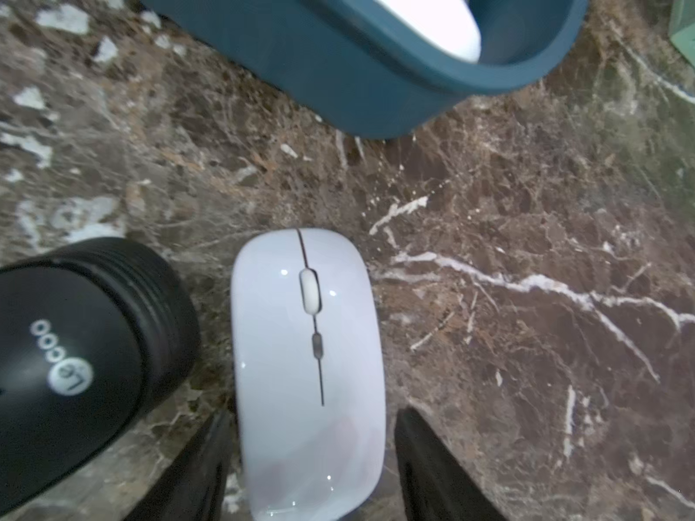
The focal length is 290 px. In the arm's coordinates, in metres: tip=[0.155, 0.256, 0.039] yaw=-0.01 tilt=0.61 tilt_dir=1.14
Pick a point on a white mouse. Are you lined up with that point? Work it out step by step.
White mouse: pixel (312, 424)
Spot straight below the gripper: (307, 419)
Offset right in the picture ≈ 0.002 m
Offset up in the picture ≈ -0.002 m
Picture right, in the arm's axes = (cos(yaw), sin(yaw)) = (cos(-0.01), sin(-0.01)) = (1.000, -0.010)
Picture up, in the arm's axes = (-sin(yaw), cos(yaw)) = (0.010, 1.000)
Move = offset right × picture right + offset up × picture up = 0.002 × (1.000, -0.010) + (-0.002) × (0.010, 1.000) = (0.002, -0.002) m
New position = tip + move = (0.155, 0.256) + (0.002, -0.002) = (0.157, 0.254) m
Length of the move = √(0.002² + (-0.002)²) = 0.003 m
Lined up (within 0.02 m)? 0.003 < 0.02, so yes
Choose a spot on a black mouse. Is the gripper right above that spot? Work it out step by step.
Black mouse: pixel (48, 351)
Spot straight below the gripper: (307, 419)
Offset right in the picture ≈ -0.072 m
Offset up in the picture ≈ 0.026 m
Picture right, in the arm's axes = (cos(yaw), sin(yaw)) = (cos(-0.01), sin(-0.01)) = (1.000, -0.010)
Picture up, in the arm's axes = (-sin(yaw), cos(yaw)) = (0.010, 1.000)
Move = offset right × picture right + offset up × picture up = -0.072 × (1.000, -0.010) + 0.026 × (0.010, 1.000) = (-0.072, 0.027) m
New position = tip + move = (0.155, 0.256) + (-0.072, 0.027) = (0.083, 0.283) m
Length of the move = √((-0.072)² + 0.027²) = 0.077 m
Lined up (within 0.02 m)? 0.077 ≥ 0.02, so no
